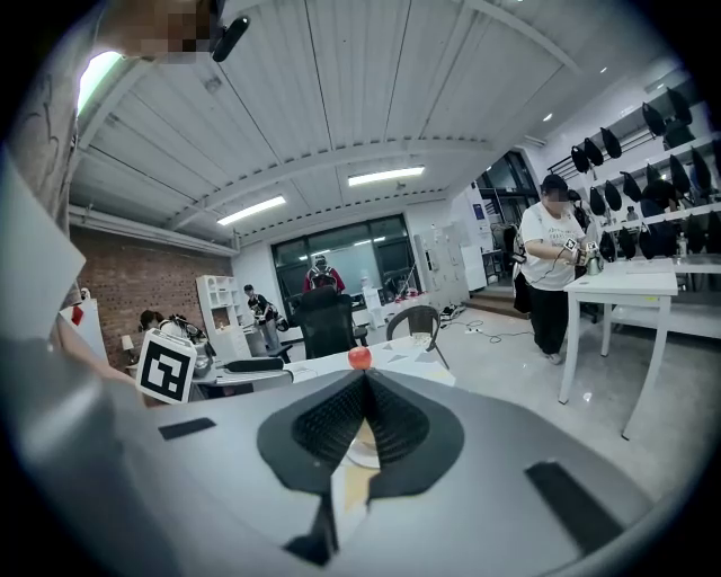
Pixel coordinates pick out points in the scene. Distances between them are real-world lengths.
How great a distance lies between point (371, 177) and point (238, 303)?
3.886 metres

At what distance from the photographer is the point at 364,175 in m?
2.203

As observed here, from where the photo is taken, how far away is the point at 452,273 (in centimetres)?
352.2

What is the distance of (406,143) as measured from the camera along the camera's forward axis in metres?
2.009

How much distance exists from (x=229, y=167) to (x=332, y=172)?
60.87 inches

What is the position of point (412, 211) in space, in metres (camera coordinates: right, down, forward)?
(1.175, -1.865, 3.977)

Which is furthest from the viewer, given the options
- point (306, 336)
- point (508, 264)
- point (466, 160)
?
point (508, 264)

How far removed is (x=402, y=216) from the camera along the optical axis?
4155mm

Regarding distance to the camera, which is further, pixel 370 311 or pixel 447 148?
pixel 370 311

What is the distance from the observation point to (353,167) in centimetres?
244.5

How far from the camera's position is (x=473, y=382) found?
124.9 centimetres

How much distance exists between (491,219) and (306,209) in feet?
16.670

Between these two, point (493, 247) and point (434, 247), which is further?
point (493, 247)

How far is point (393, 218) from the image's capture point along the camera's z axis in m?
4.162

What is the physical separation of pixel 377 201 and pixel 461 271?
2.543m

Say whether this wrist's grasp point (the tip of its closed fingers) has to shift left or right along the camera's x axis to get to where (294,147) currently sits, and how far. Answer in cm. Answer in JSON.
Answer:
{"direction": "left", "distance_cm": 89.6}

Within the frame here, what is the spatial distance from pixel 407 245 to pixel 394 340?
3.831 m

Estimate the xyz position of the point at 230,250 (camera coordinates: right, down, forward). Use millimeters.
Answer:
(-3153, -820, 3317)

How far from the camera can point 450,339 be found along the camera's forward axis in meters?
2.166

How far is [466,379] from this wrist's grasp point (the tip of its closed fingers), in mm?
1734

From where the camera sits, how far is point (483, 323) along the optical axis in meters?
2.269

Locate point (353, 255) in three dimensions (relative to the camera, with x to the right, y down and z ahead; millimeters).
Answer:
(-308, -750, 4109)

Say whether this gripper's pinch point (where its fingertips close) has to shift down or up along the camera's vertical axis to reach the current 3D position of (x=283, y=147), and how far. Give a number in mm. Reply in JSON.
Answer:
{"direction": "up", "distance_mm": 1783}

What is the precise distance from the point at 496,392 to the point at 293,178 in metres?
3.614

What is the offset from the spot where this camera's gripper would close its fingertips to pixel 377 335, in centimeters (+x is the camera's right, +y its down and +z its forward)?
(23.9, 88.8, 306.0)

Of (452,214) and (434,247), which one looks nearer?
(434,247)

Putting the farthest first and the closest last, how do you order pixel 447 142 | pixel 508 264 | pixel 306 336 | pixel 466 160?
pixel 508 264
pixel 466 160
pixel 447 142
pixel 306 336
